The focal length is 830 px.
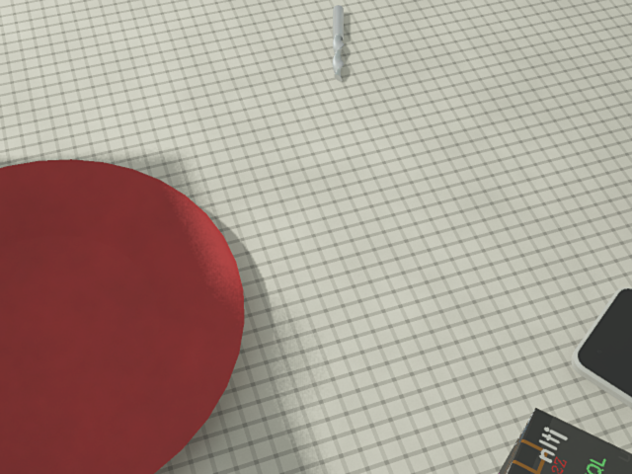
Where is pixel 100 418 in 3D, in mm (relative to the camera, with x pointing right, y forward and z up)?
(-120, 460, -100)

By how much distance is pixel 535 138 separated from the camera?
0.60 m

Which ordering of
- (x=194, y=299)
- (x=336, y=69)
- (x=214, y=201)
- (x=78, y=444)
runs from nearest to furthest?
(x=78, y=444)
(x=194, y=299)
(x=214, y=201)
(x=336, y=69)

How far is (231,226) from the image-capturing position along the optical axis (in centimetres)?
54.5

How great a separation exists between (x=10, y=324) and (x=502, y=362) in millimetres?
293

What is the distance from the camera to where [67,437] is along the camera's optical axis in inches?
17.79

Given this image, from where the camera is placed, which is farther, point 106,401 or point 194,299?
point 194,299

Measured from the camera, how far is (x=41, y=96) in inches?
24.06

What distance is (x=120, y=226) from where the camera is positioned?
0.53 meters

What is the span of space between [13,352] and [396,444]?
22.7 cm

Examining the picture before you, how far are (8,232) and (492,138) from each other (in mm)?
337

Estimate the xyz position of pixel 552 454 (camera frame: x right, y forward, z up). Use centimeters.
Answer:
(8.0, 28.1, -7.4)

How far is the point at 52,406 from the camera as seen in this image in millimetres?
463

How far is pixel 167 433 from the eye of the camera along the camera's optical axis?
0.44 m

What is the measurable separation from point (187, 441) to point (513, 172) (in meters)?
0.29

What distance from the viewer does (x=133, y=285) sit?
511mm

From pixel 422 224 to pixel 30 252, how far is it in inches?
9.96

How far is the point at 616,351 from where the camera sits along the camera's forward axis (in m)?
0.49

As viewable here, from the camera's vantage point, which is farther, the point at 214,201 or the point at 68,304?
the point at 214,201

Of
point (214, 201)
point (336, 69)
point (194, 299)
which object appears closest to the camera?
point (194, 299)

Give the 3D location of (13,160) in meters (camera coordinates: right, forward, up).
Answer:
(-0.209, 0.574, 0.053)

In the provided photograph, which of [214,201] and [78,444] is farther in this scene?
[214,201]
